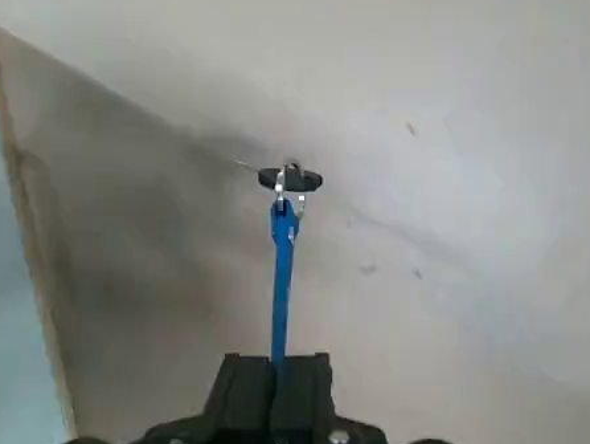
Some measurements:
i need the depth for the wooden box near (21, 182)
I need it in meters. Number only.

0.369

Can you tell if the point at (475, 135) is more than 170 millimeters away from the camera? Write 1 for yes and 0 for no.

1

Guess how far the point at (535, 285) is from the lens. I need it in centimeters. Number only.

36.5

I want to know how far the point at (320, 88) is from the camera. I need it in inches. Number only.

13.9

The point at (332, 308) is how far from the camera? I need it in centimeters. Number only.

37.4

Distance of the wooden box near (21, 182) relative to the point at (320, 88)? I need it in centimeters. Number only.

22.3

